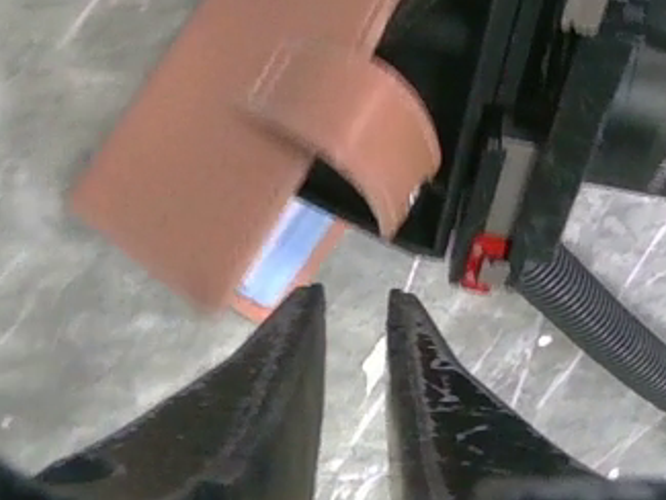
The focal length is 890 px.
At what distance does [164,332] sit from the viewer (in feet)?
0.900

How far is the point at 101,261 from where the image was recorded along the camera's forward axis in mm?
255

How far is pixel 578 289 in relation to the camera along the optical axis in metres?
0.334

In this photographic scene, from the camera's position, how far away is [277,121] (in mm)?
192

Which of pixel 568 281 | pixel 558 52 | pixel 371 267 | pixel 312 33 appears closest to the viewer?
pixel 558 52

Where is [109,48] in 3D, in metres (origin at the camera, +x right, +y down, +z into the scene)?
(-0.059, -0.054, 0.236)

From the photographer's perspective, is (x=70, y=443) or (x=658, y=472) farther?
(x=658, y=472)

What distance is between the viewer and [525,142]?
18.4 centimetres

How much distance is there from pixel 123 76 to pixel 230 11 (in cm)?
3.8

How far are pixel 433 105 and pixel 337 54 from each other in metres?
0.027

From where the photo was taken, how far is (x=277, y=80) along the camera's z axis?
19.8 cm

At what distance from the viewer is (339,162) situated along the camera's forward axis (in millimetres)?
183

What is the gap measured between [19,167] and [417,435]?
17.8 cm

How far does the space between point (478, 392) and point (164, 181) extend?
13.4 cm

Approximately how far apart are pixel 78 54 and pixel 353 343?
139 mm

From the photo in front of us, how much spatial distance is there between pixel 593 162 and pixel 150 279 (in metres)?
0.137

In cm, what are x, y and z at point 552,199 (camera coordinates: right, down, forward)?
(4.8, -1.1, 19.0)

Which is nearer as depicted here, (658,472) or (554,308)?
(554,308)

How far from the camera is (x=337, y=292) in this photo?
30.4cm

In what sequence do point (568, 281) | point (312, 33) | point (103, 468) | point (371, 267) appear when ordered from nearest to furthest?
point (103, 468), point (312, 33), point (371, 267), point (568, 281)

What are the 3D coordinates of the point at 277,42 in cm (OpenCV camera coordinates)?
(-1.3, -4.9, 20.6)

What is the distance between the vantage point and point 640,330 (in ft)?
1.187
